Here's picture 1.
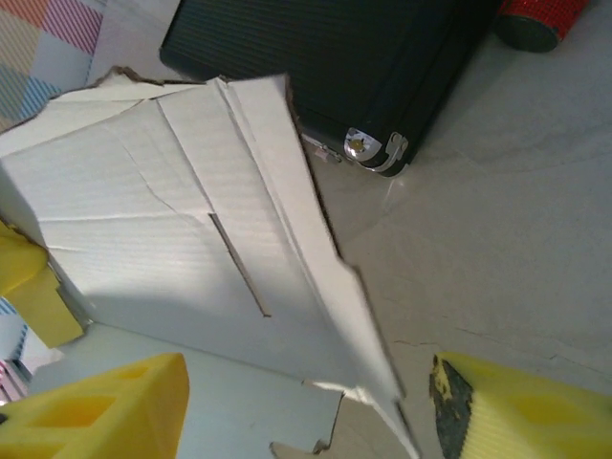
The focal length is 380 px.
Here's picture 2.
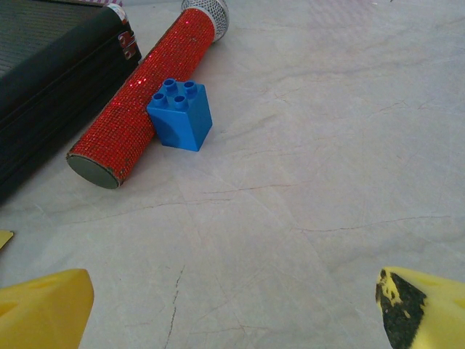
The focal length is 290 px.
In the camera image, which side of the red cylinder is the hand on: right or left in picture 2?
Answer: right
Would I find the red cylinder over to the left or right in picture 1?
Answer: right
